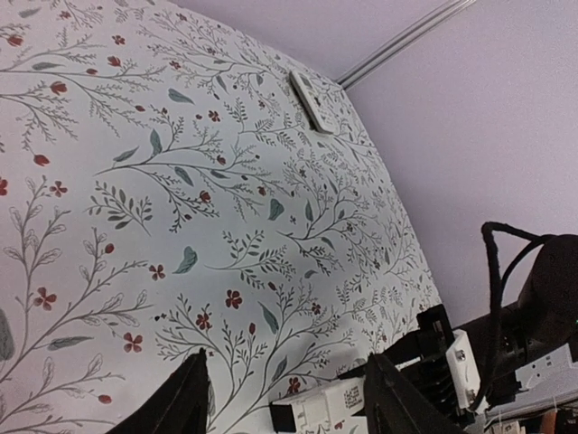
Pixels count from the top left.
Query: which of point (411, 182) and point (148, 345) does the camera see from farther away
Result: point (411, 182)
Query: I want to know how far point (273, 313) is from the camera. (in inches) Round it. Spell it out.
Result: ten inches
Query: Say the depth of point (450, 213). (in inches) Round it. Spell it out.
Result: twenty-six inches
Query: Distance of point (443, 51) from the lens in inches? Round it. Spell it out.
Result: twenty-five inches
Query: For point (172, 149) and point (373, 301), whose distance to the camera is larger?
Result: point (373, 301)
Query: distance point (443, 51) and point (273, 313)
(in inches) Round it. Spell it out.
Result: twenty-nine inches
